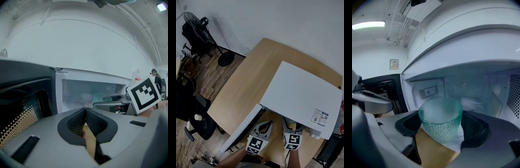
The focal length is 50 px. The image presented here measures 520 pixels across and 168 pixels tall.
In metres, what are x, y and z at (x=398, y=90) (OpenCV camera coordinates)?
(-0.142, 0.023, 0.165)

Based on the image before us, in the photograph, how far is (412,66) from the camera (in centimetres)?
9.9

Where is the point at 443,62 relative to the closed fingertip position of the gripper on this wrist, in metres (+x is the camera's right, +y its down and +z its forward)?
(0.003, -0.077, -0.057)

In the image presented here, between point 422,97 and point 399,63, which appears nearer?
point 422,97

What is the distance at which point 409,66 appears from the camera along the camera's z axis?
4.43 inches

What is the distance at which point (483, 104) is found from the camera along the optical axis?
18.5cm

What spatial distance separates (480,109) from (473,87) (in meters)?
0.124

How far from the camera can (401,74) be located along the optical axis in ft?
0.566

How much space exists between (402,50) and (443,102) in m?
3.201

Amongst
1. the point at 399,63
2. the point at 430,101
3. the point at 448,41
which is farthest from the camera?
the point at 399,63

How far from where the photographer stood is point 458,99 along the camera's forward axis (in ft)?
0.989

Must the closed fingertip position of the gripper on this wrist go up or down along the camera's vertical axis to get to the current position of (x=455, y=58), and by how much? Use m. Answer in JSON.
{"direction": "up", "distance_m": 0.078}

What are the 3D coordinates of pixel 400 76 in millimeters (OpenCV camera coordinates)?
(-136, -28, 170)

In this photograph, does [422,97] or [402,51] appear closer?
[422,97]

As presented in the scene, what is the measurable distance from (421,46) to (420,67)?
1.634m

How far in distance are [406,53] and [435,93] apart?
294.9cm

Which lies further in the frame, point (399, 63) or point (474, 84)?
point (399, 63)

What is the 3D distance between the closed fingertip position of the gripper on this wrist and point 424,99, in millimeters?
185

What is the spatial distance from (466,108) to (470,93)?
0.302 ft

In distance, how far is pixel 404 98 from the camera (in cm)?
17.8

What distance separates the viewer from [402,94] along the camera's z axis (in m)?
0.175

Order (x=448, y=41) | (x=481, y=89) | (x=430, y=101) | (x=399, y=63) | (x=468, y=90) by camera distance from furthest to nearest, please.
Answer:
(x=399, y=63)
(x=468, y=90)
(x=481, y=89)
(x=430, y=101)
(x=448, y=41)

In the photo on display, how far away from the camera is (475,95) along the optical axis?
8.97 inches

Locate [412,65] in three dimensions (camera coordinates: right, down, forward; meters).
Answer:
(-0.052, -0.039, 0.100)

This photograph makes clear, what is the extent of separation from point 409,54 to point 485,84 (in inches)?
107.66

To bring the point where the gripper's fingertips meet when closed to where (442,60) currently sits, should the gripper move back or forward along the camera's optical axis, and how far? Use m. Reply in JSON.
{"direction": "back", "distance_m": 0.057}

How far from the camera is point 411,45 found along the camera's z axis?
173.1 centimetres
